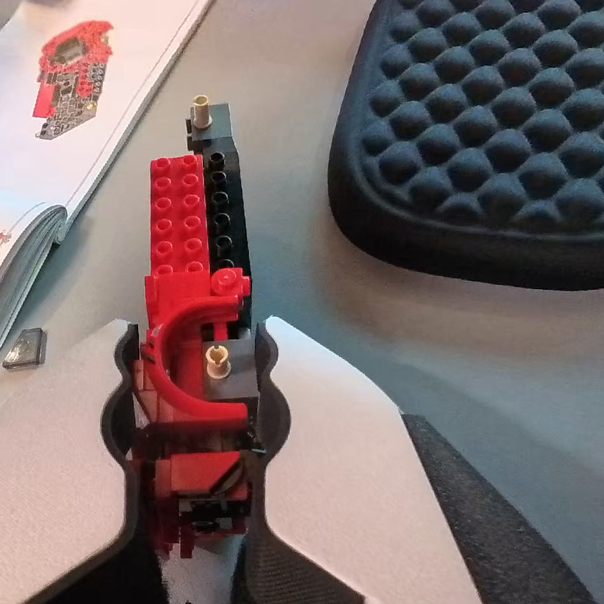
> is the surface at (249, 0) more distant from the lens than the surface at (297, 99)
yes
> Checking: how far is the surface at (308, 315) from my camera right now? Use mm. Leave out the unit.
199
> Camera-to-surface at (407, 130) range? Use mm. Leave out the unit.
220
